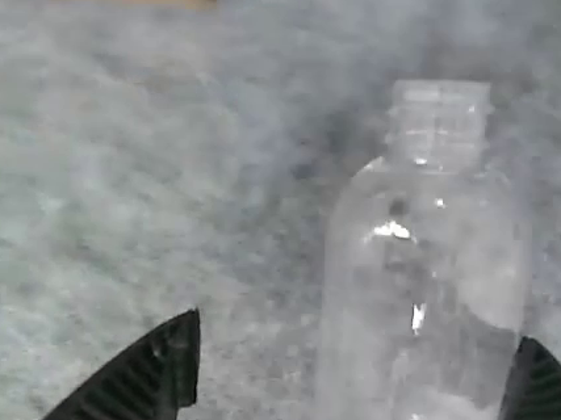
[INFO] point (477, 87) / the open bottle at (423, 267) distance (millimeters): 44
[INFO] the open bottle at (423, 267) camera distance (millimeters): 148
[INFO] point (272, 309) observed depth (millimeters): 153
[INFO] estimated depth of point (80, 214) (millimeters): 143
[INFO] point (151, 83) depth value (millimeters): 137
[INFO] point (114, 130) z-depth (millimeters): 139
